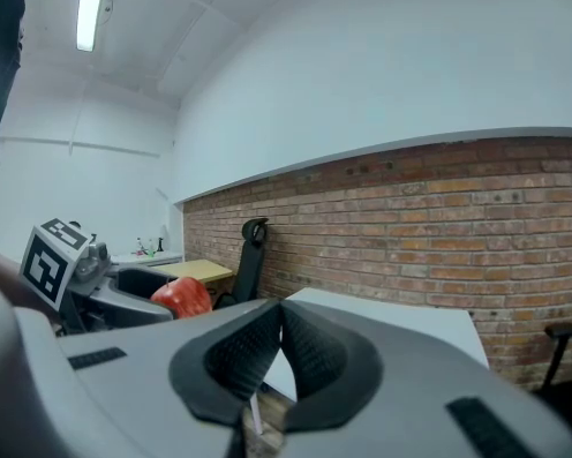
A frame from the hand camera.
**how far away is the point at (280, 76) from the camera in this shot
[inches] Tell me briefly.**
It's roughly 32.8in from the lens.

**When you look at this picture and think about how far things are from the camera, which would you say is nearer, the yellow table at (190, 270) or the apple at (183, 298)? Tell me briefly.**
The apple is closest.

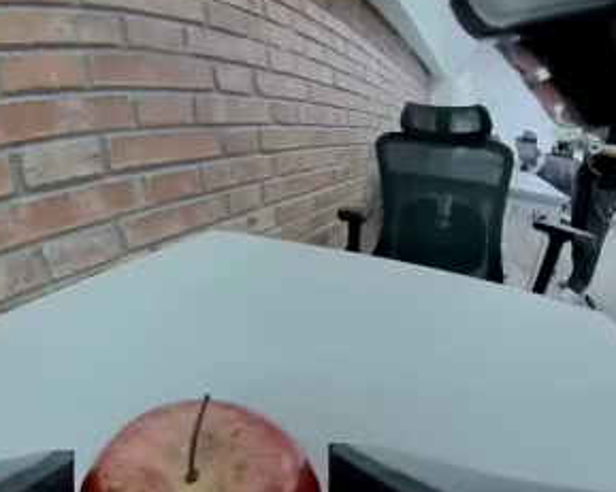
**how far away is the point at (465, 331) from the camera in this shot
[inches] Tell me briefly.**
It's roughly 11.4in from the lens.

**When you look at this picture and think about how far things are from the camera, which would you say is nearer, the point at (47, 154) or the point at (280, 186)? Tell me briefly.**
The point at (47, 154) is closest.

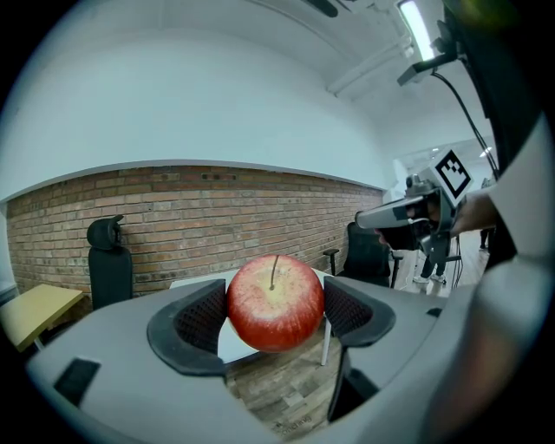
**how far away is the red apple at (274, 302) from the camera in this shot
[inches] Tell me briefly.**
It's roughly 2.8in from the lens.

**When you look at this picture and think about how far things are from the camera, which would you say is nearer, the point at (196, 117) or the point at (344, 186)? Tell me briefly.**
The point at (196, 117) is closest.

